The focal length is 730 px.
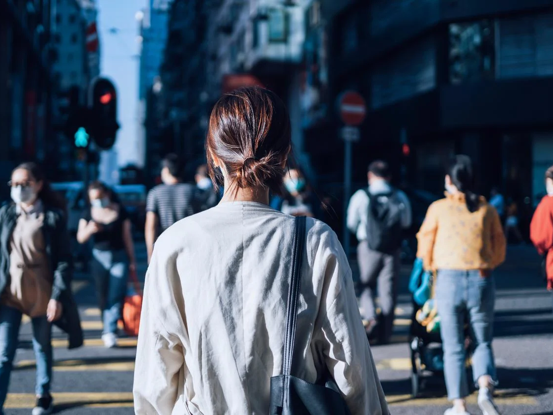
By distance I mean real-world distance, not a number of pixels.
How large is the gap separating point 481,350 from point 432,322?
0.73 meters

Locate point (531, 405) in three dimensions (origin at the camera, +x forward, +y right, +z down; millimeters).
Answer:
(5487, 1879, 1462)

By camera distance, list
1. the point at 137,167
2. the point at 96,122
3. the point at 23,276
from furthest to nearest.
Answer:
the point at 137,167 > the point at 96,122 > the point at 23,276

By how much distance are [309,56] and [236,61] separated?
14.0 m

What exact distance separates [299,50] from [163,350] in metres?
37.7

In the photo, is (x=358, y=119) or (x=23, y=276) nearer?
(x=23, y=276)

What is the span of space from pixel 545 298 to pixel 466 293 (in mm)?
6660

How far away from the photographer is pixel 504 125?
2151 centimetres

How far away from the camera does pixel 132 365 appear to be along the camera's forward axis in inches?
270

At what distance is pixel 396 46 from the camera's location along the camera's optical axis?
26.0m

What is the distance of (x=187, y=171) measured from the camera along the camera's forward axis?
64867 millimetres

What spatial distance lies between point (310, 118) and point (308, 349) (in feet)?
116

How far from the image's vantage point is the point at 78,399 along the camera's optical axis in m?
5.62

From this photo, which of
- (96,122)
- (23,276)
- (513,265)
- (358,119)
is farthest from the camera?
(513,265)

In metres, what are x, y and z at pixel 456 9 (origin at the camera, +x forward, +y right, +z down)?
(21.99, 5.36, -5.90)

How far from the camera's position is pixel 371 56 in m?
28.4

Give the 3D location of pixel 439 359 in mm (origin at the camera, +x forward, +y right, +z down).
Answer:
(5922, 1302, 1215)

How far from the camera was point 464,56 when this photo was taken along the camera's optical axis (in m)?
22.6

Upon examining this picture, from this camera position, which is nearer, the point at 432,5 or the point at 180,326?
the point at 180,326

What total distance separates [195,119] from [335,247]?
242 ft

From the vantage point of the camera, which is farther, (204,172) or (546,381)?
(204,172)

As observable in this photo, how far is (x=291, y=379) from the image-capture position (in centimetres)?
182

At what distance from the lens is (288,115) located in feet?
6.60
